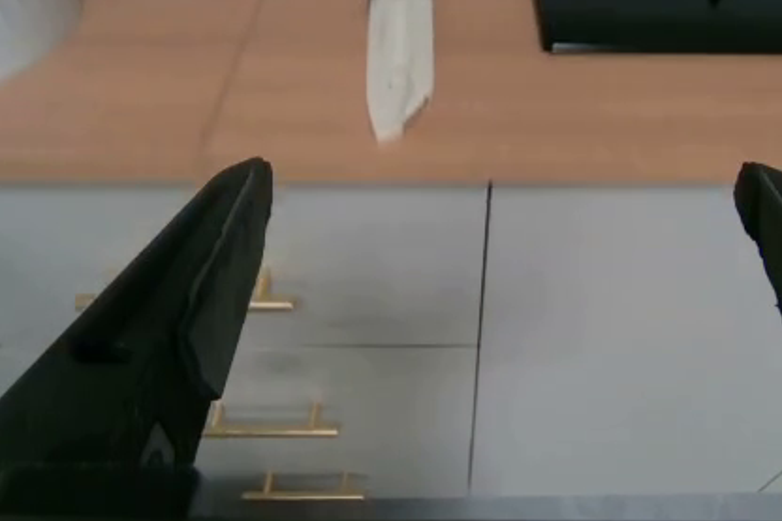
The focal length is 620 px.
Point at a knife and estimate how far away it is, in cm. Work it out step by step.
Pixel: (401, 27)
Opposite edges: (367, 20), (433, 20)
Apparent size = 433 - 367 = 66 px
Real size ~ 4.3 cm
Depth = focal length * real size / apparent size = 620 * 4.3 / 66 = 40.4 cm
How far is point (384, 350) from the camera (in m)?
0.547
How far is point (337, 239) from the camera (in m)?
0.402
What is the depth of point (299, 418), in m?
0.681
